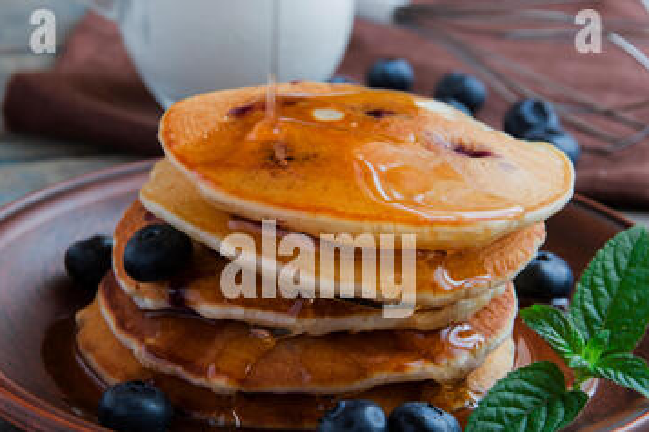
the golden brown pancake located at (273, 403) span	91mm
point-to-point distance the mint sprig located at (580, 349)–the blueberry on plate located at (135, 409)	102mm
the top pancake located at (364, 164) measured length	94mm
the golden brown pancake located at (273, 403) distance to camera	349mm
